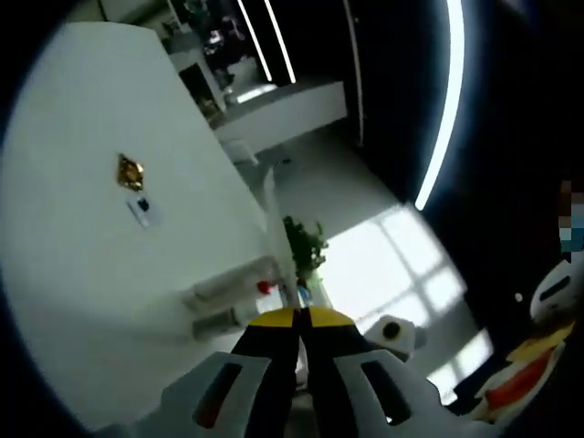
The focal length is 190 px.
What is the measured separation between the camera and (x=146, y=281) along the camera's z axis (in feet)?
0.642

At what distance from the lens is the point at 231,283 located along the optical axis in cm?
25.6

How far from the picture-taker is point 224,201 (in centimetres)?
70.8

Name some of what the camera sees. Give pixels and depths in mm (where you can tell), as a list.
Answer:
- white card (143, 213): 244 mm
- table (83, 273)
- tubes (219, 289): 257 mm

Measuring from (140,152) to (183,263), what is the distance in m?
0.236

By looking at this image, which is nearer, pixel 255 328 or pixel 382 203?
pixel 255 328

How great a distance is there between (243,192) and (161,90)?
2.567 ft

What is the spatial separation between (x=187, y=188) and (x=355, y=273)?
7.851 feet

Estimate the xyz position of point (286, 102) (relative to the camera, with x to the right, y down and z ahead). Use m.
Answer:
(-0.144, -1.747, 2.564)

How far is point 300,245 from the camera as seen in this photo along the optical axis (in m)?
1.054

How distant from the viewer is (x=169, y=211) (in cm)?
32.7

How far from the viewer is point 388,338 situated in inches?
7.69

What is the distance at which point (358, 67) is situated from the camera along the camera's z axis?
6.694ft

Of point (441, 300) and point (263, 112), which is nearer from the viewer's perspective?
point (441, 300)

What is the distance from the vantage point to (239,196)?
3.297 ft

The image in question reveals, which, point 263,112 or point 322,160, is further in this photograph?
point 322,160

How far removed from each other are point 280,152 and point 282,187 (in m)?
0.880

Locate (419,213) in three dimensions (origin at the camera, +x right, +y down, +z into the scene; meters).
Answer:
(1.928, -0.082, 2.614)
